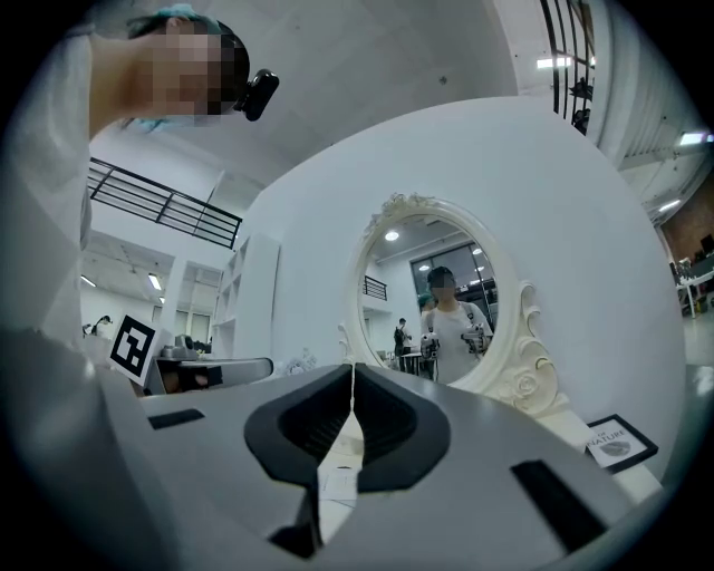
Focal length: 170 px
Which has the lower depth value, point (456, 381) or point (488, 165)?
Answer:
Point (456, 381)
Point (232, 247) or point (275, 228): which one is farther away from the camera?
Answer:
Point (232, 247)
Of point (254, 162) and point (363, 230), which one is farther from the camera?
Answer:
Point (254, 162)
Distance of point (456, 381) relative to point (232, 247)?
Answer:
Around 3781 millimetres
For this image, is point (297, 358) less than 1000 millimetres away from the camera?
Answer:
Yes
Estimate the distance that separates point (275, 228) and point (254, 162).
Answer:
Around 3528 millimetres
